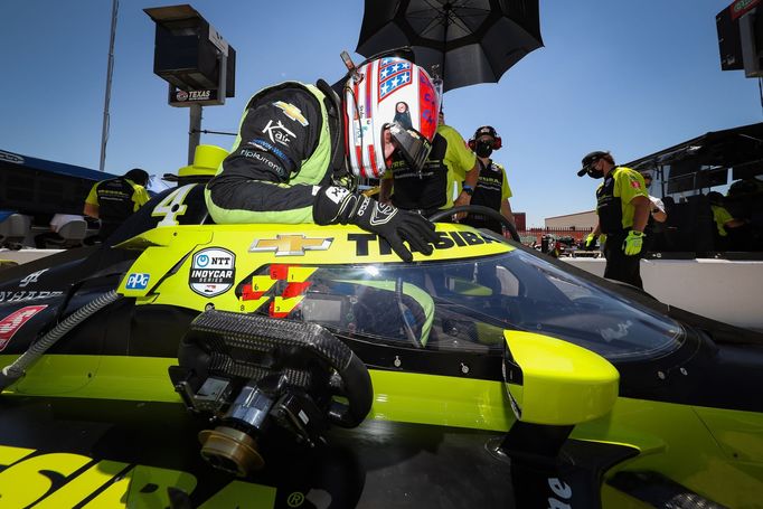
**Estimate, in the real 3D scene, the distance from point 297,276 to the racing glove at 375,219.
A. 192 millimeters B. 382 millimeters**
A

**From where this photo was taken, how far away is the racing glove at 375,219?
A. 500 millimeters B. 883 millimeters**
B

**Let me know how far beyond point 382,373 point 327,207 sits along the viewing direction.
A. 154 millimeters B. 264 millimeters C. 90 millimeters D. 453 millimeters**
A

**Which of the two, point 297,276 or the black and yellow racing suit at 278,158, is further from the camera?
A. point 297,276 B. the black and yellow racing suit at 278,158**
B

